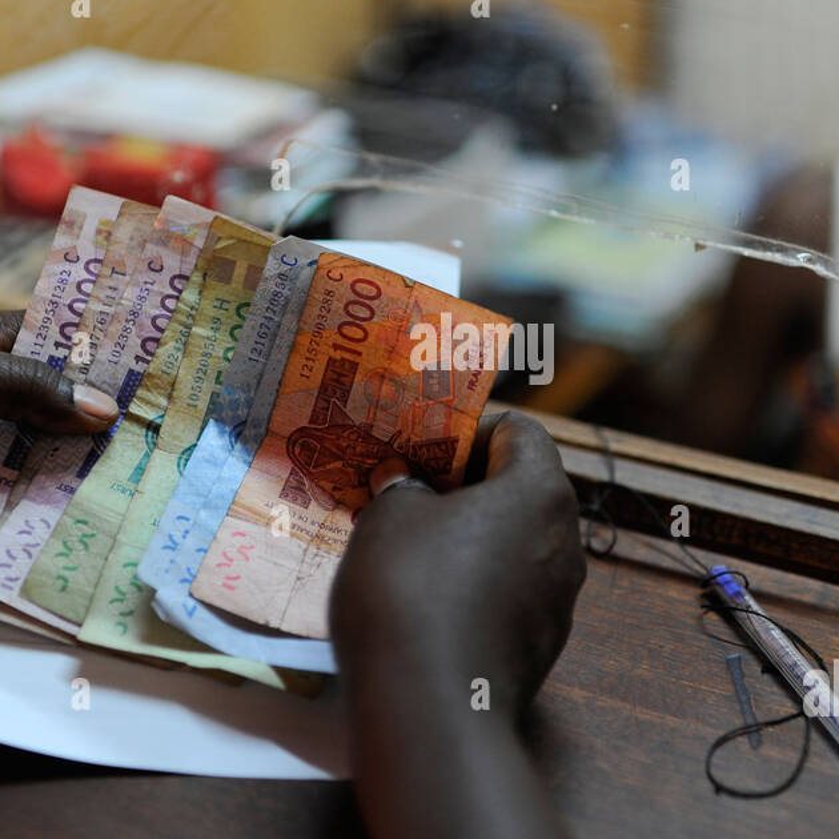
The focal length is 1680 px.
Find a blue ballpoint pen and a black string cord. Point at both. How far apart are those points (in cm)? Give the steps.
Blue ballpoint pen: at (826, 706), depth ≈ 50.6 cm
Black string cord: at (705, 609), depth ≈ 55.3 cm
Gap across the image ≈ 3.8 cm
Depth gap = 55.3 - 50.6 = 4.7 cm
Straight-line distance = sqrt(gap across the image^2 + depth gap^2) = sqrt(3.8^2 + 4.7^2) = 6.0 cm
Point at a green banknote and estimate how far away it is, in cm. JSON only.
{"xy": [172, 453], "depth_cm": 52.4}
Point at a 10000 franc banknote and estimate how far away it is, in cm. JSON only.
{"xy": [111, 377], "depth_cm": 52.6}
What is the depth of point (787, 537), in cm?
57.3
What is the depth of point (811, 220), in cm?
59.3
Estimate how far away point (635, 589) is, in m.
0.563
